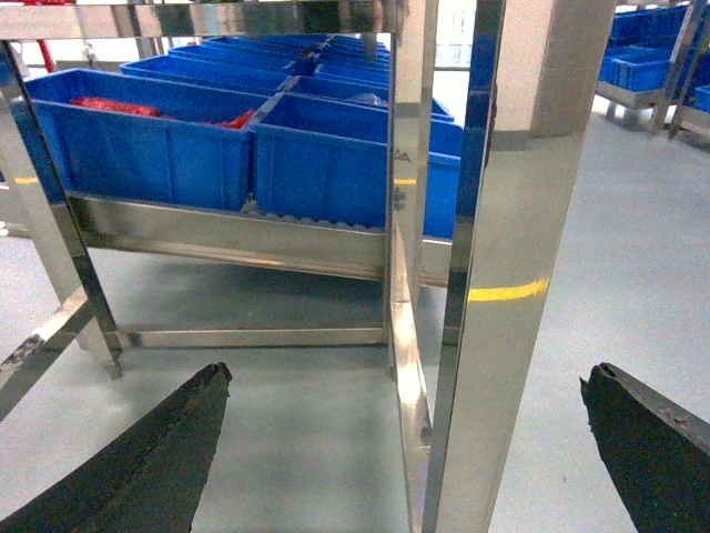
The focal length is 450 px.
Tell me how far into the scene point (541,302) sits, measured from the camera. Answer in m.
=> Approximately 0.206 metres.
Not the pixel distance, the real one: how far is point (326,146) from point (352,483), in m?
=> Roughly 0.585 metres in a straight line.
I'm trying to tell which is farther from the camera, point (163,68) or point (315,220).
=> I think point (163,68).
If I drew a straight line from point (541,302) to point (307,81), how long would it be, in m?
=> Around 1.385 metres, point to point.
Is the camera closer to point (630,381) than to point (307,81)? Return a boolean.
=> True
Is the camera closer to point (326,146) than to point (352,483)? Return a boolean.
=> False
